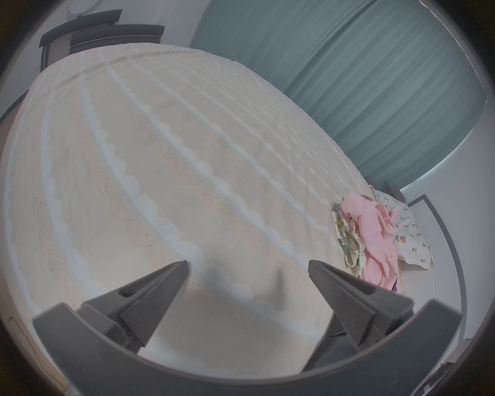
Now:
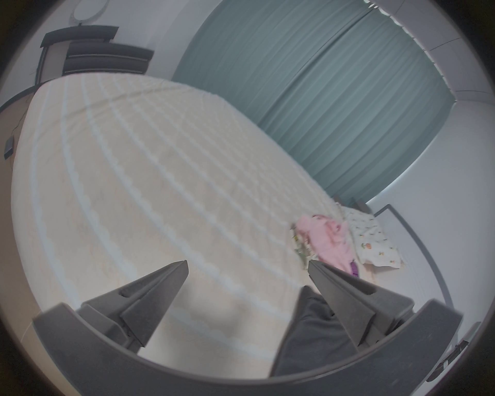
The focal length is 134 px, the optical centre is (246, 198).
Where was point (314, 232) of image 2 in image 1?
[365, 218]
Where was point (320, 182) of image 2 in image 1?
[352, 161]
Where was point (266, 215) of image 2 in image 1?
[303, 189]
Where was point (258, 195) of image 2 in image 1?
[291, 162]
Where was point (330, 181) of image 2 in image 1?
[362, 160]
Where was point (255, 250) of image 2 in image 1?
[290, 240]
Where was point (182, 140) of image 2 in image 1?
[189, 91]
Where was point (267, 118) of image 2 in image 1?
[293, 87]
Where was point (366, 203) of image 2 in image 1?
[401, 190]
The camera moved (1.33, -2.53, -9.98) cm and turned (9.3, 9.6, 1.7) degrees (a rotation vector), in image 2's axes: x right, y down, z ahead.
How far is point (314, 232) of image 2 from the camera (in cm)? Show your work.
In image 1: (365, 218)
Lens distortion: too large to triangulate
Depth ≈ 33.5 cm
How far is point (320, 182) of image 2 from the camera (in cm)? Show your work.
In image 1: (352, 161)
Lens distortion: too large to triangulate
Depth ≈ 149.3 cm
